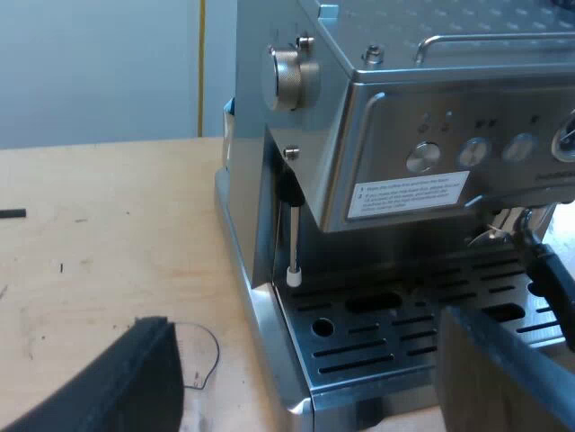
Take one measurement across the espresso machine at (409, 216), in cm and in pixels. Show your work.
Actual span ≈ 30.9 cm
Edge pixels: (221, 216), (551, 216)
Apparent span = 551 − 221 = 330 px
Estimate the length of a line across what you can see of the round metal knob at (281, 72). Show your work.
Actual span ≈ 3.4 cm
Edge pixels: (281, 49), (281, 110)
Apparent span = 110 − 49 = 61 px
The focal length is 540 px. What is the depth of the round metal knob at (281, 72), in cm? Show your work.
Distance = focal length × actual span / apparent span = 540 × 3.4 / 61 = 30.1 cm
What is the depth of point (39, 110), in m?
1.049
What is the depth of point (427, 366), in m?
0.454
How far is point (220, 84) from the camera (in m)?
1.119
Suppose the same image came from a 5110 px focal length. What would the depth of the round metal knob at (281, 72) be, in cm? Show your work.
Distance = focal length × actual span / apparent span = 5110 × 3.4 / 61 = 284.8 cm
